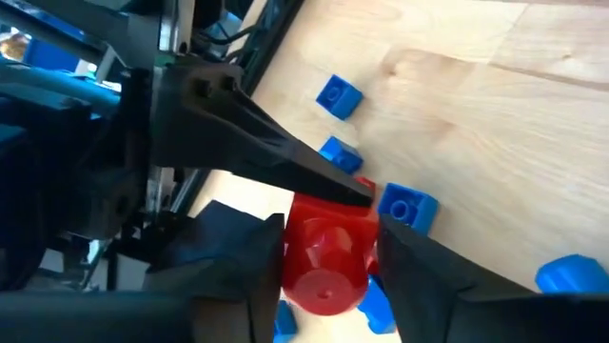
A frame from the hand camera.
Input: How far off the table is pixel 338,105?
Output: Its height is 0.8 inches.
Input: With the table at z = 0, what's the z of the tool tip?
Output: The drop is 4.9 inches.
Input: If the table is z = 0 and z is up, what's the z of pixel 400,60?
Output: It's 0.0 inches up.
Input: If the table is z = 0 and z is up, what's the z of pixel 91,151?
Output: Its height is 7.7 inches.
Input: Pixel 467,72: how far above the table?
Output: It's 0.0 inches up.
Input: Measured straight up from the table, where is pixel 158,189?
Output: Its height is 6.6 inches.
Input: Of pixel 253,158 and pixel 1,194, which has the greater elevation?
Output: Pixel 1,194 is higher.
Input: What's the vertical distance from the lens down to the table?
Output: It's 8.2 inches up.
